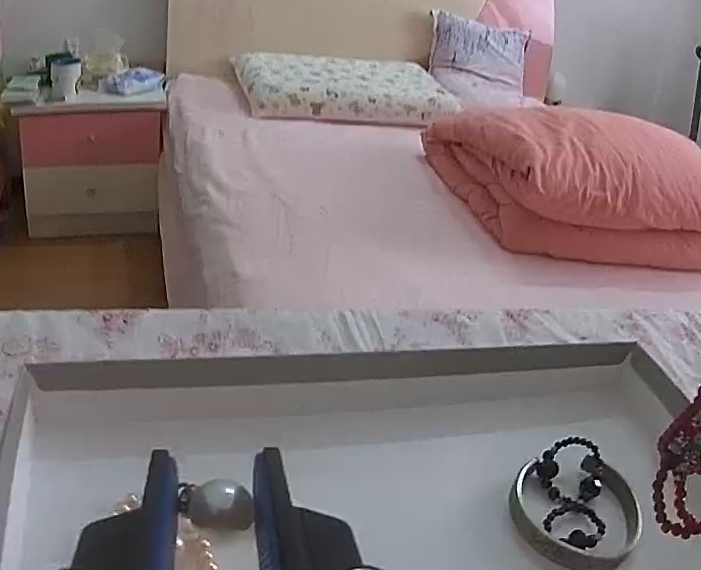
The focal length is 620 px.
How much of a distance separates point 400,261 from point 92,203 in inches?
43.82

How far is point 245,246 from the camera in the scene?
41.42 inches

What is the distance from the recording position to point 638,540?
24.6cm

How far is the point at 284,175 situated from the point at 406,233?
319mm

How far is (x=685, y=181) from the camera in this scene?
1225 millimetres

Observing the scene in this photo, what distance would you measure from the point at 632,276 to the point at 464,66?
1.14m

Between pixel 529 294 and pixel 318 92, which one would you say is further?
pixel 318 92

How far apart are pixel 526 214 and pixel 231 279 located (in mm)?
602

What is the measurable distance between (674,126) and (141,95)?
2.58 metres

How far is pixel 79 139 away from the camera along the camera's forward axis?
5.409ft

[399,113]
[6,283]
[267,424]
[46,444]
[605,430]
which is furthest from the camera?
[399,113]

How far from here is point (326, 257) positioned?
106.7 centimetres

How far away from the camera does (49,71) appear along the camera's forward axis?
5.572 ft

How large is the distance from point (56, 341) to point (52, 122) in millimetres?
1565

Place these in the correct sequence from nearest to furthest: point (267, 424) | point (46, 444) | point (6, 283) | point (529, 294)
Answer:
point (46, 444)
point (267, 424)
point (529, 294)
point (6, 283)

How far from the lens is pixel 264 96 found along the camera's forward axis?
1.64m

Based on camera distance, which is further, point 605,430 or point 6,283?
point 6,283

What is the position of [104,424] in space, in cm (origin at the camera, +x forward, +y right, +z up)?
(23.9, -10.2, -5.9)

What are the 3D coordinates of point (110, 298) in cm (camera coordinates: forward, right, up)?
(156.7, -64.3, -3.3)

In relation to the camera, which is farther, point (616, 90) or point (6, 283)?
point (616, 90)

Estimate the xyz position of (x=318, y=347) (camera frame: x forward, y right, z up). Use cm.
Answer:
(33.2, -1.7, -3.4)

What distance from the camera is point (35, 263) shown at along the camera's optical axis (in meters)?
1.65

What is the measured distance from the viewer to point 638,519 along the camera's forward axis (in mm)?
246
